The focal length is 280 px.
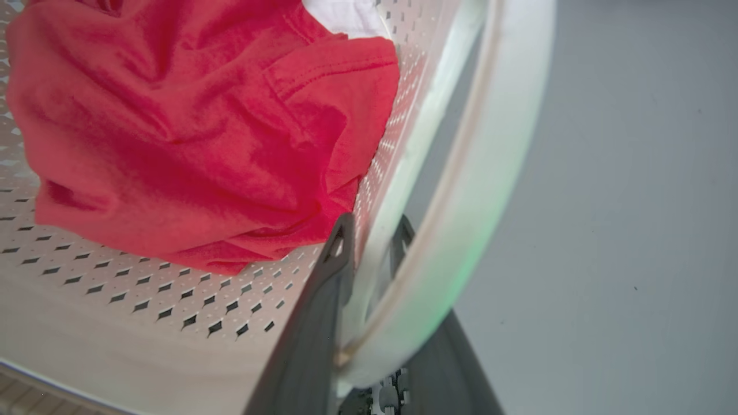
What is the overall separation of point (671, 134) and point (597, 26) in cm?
9.9

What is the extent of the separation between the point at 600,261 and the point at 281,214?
0.24m

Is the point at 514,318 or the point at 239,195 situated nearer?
the point at 239,195

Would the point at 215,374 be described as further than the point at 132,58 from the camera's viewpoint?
No

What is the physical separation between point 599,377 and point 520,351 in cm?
7.4

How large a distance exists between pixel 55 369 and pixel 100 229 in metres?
0.06

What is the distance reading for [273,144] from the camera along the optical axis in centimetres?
16.9

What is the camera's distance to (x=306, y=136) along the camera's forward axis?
17.2cm

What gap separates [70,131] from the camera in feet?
0.41

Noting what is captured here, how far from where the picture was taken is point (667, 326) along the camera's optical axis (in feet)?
0.72

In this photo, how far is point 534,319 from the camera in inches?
8.92

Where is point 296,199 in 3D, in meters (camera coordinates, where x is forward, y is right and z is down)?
(0.179, -0.044, -0.004)

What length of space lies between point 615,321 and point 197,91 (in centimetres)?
34.0

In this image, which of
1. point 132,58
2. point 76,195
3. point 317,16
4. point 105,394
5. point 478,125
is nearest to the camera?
point 478,125

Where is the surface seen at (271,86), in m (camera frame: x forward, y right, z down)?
(0.152, -0.052, -0.064)

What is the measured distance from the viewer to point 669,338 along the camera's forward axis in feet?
0.73

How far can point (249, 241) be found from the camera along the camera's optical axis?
0.540 feet

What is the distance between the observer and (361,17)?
0.19 m

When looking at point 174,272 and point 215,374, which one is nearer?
point 215,374

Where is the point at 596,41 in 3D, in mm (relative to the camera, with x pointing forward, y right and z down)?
(197, 166, -118)

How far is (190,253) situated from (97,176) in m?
0.06

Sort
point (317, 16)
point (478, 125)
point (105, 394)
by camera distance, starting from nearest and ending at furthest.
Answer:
point (478, 125), point (105, 394), point (317, 16)

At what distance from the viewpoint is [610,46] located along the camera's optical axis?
19.6 centimetres
